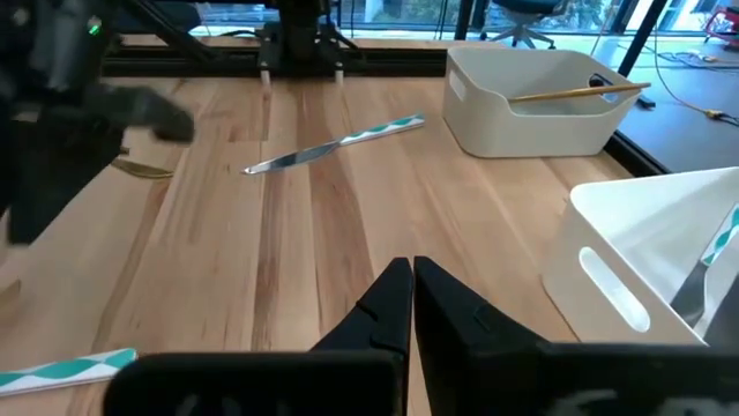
> Which of these is closer to the viewer: point (195, 207) or point (715, 74)?
Point (195, 207).
> Point (231, 232) is how far from the camera?
12.4 inches.
> How far back from the lens is point (682, 141)?
91.1 inches.
> Of the two, point (420, 151) and point (194, 87), which one is farther back?
Point (194, 87).
